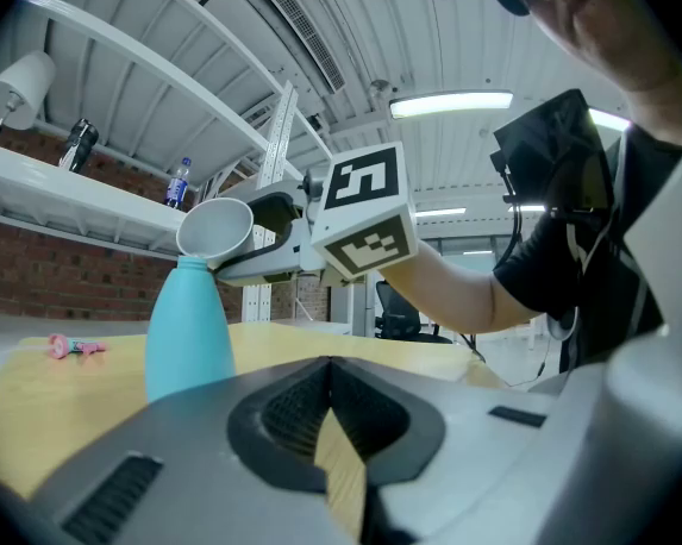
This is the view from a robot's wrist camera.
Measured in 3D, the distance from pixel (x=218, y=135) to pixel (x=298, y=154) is 29.1 inches.
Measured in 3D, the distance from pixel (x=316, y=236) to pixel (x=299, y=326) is 49.1 inches.
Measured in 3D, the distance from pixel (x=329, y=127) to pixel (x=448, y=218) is 161.0 inches.
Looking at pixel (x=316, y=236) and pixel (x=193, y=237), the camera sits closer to pixel (x=316, y=236).
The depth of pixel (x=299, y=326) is 49.5 inches.
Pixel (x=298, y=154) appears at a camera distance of 45.3 inches.
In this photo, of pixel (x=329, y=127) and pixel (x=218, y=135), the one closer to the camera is pixel (x=218, y=135).
